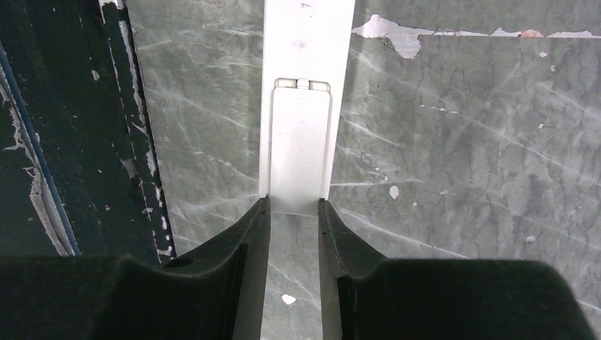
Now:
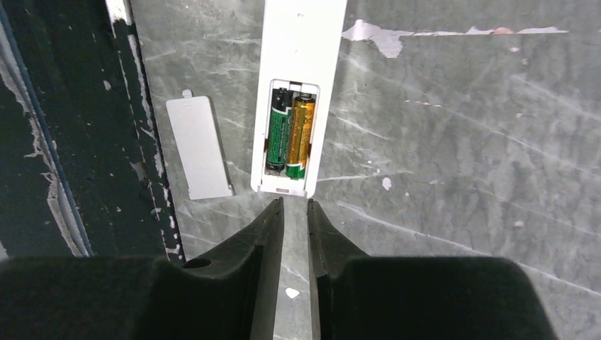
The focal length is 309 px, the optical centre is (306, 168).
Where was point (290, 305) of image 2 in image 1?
[286, 311]
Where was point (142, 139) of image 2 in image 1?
[133, 135]
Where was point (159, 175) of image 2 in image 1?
[151, 173]
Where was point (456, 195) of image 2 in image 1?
[466, 206]
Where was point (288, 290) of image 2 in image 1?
[285, 297]
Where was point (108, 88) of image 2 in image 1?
[97, 79]
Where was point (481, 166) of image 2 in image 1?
[496, 177]
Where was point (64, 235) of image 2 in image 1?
[49, 233]
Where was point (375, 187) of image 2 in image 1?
[382, 195]
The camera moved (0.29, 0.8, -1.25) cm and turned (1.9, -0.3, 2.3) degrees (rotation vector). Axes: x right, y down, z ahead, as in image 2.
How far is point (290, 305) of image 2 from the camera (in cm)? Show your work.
Same point in image 1: (286, 311)
Lens distortion: small
Corrected for the turn = (286, 311) rotated by (-1.9, 0.3, -2.3) degrees = (293, 324)
Parallax in y = 324 - 305 = 19 px
Pixels from centre = 324 - 168 = 156 px
Depth = (focal length × move down - pixels from centre × move ahead) / parallax = (309 × 0.8 - 156 × (-1.25)) / 19 = (247.2 - (-195)) / 19 = 442.2 / 19 = 23.3 cm
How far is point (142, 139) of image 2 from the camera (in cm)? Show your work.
Same point in image 1: (133, 135)
Lens distortion: small
Corrected for the turn = (133, 135) rotated by (-1.9, 0.3, -2.3) degrees = (135, 152)
Parallax in y = 152 - 139 = 13 px
Pixels from centre = 152 - 168 = -16 px
Depth = (focal length × move down - pixels from centre × move ahead) / parallax = (309 × 0.8 - (-16) × (-1.25)) / 13 = (247.2 - 20) / 13 = 227.2 / 13 = 17.5 cm
